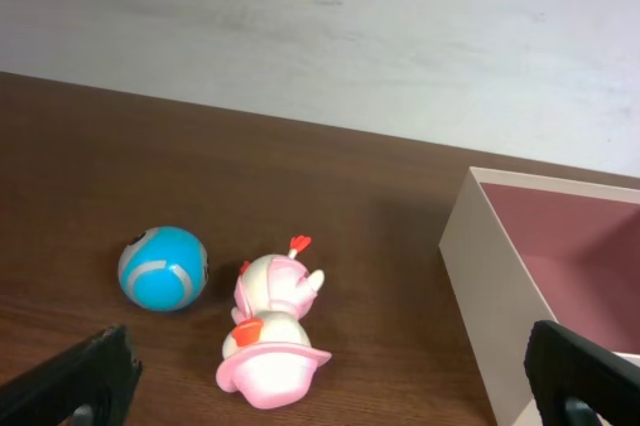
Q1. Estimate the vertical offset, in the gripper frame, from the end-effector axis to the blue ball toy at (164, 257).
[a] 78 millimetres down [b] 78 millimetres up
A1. [a] 78 millimetres down

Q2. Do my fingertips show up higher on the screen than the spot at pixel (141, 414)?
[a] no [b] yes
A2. [b] yes

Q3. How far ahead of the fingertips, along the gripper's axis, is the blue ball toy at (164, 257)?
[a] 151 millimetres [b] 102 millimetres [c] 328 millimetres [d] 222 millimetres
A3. [a] 151 millimetres

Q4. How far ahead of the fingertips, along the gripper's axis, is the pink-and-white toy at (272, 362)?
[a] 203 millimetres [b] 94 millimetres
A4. [b] 94 millimetres

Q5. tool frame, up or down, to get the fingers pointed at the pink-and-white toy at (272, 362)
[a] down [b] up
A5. [a] down

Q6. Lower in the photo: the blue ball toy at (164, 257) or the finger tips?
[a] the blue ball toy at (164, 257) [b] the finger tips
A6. [b] the finger tips

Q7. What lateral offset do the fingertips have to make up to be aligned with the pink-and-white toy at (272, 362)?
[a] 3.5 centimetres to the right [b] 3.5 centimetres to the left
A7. [b] 3.5 centimetres to the left

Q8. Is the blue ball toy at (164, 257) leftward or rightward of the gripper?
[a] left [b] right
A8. [a] left

